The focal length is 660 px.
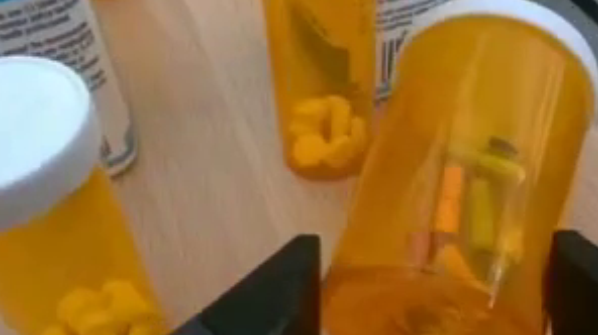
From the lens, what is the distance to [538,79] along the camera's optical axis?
4.03 inches

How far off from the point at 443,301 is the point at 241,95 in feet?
0.323

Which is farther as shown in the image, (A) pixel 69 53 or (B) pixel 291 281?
(A) pixel 69 53

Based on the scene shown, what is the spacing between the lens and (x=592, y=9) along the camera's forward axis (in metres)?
1.807

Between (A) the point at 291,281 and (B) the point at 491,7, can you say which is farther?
(B) the point at 491,7

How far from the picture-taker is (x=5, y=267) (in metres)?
0.092

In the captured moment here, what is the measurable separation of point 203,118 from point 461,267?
9.8 cm

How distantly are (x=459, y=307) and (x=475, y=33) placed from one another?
4.6cm

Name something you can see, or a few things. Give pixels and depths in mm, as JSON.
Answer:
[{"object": "tilted orange bottle", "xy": [463, 192], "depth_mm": 94}]

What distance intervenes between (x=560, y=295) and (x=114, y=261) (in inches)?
2.66

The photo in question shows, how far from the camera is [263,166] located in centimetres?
15.9

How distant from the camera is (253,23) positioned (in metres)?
0.197

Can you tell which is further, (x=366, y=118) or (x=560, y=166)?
(x=366, y=118)

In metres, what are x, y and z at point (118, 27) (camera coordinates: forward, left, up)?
(0.200, 0.053, 0.042)

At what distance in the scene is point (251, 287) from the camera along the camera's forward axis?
84 mm

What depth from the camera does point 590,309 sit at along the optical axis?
0.082m

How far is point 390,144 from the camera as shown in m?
0.107

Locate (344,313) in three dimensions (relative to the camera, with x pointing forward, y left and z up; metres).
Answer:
(0.103, -0.007, -0.023)
